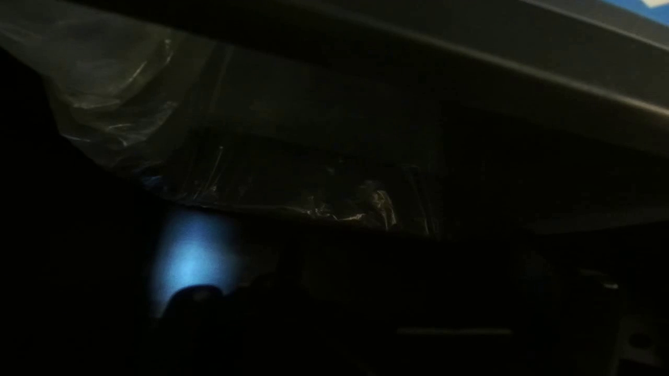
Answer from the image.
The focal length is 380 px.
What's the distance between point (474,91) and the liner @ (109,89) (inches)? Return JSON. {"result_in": 6.4}
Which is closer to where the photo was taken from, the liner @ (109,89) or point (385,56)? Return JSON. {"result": "point (385,56)"}
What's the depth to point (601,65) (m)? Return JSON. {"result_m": 0.101}
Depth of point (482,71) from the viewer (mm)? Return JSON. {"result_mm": 95}
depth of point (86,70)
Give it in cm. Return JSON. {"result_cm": 15.6}
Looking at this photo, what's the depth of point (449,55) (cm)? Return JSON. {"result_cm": 9.2}
